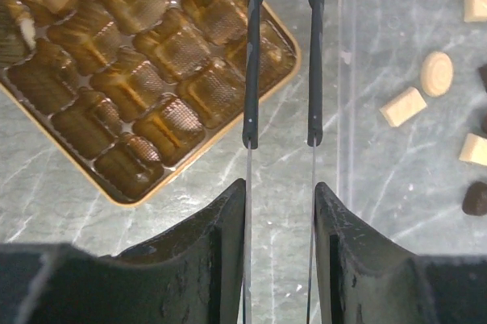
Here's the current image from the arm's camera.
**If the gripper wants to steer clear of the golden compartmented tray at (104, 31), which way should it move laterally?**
Right.

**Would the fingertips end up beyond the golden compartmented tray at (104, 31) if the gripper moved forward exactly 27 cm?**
Yes.

